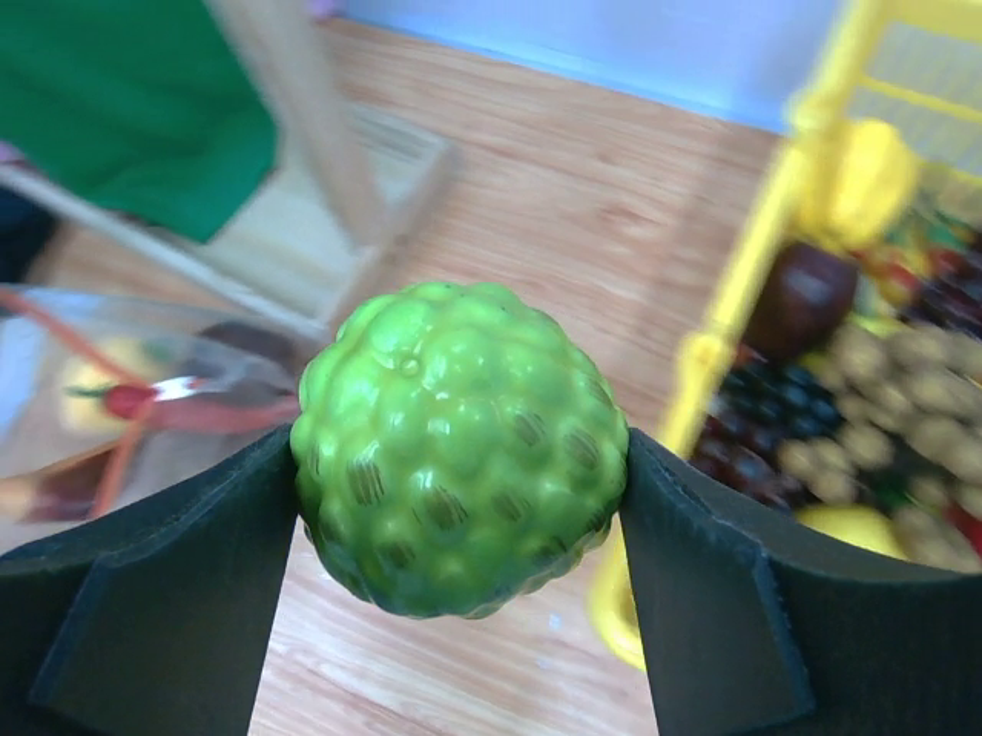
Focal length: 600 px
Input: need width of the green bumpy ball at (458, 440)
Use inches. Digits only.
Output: 2.8
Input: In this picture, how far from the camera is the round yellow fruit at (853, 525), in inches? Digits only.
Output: 14.1
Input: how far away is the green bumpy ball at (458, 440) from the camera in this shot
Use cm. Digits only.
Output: 10.9
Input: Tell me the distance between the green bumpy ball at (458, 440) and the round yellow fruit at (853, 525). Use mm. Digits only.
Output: 347
